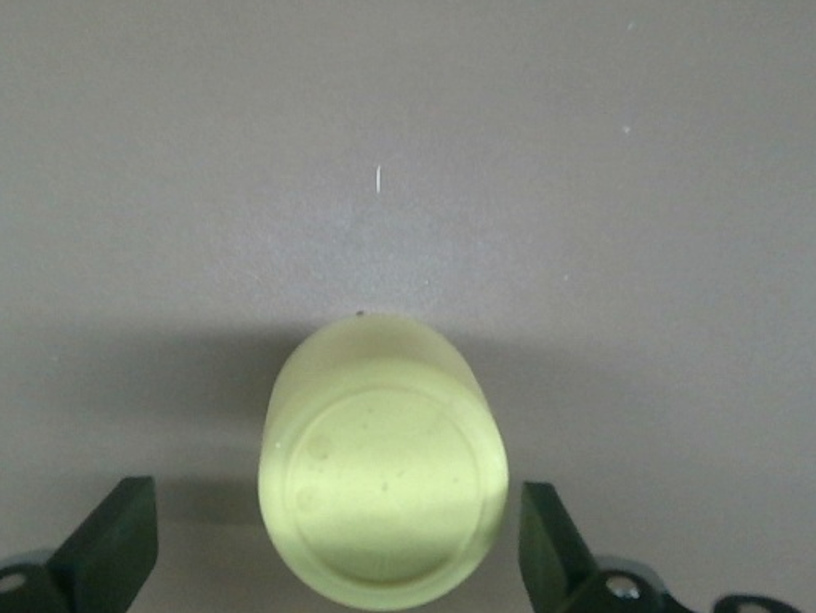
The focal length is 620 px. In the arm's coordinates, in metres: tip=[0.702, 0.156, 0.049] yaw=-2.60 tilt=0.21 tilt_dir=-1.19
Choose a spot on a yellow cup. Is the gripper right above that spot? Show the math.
Yellow cup: at (383, 475)
Spot straight below the gripper: (344, 496)
Offset right in the image ≈ 0.009 m
Offset up in the image ≈ 0.011 m
Image right, in the arm's axes = (cos(yaw), sin(yaw)) = (cos(-2.60), sin(-2.60)) = (-0.857, -0.516)
Image up, in the arm's axes = (-sin(yaw), cos(yaw)) = (0.516, -0.857)
Move = offset right × image right + offset up × image up = 0.009 × (-0.857, -0.516) + 0.011 × (0.516, -0.857) = (-0.002, -0.014) m
New position = tip + move = (0.702, 0.156) + (-0.002, -0.014) = (0.700, 0.142) m
Distance to move = √((-0.002)² + (-0.014)²) = 0.014 m
Lined up (within 0.02 m)? 0.014 < 0.02, so yes
